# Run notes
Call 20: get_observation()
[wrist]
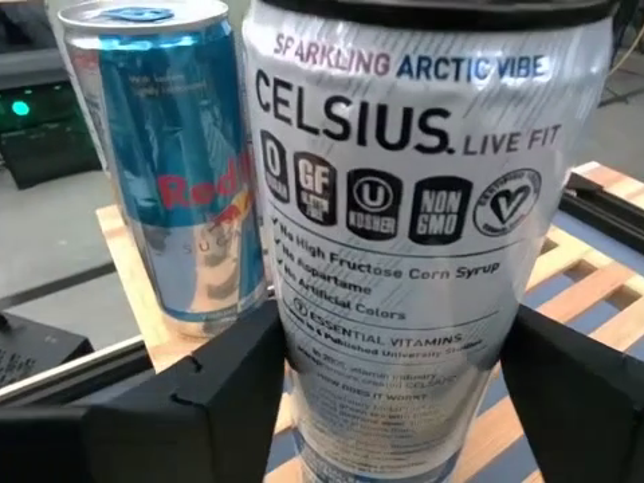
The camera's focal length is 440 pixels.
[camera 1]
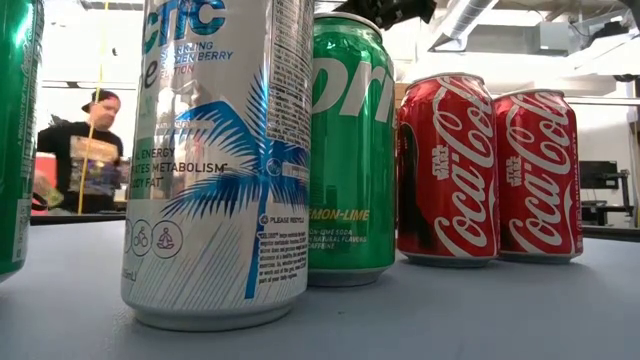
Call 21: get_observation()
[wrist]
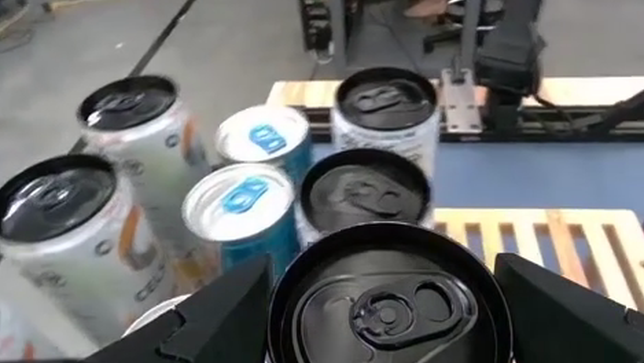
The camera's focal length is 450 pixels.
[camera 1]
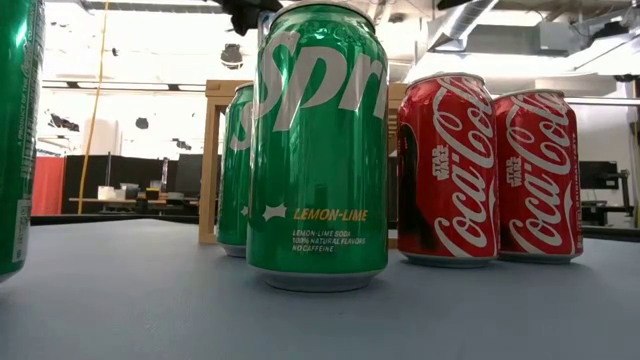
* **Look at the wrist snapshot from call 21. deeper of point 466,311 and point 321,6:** point 321,6
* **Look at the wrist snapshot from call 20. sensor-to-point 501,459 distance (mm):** 182
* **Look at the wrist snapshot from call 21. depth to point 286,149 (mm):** 241
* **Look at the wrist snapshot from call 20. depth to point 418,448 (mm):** 96
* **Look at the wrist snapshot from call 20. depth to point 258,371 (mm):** 81
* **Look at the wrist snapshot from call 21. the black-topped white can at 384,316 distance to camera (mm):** 94
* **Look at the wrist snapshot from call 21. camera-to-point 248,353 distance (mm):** 83
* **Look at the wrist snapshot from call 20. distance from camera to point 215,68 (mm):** 152
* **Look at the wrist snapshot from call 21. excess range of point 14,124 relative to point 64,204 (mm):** 2149
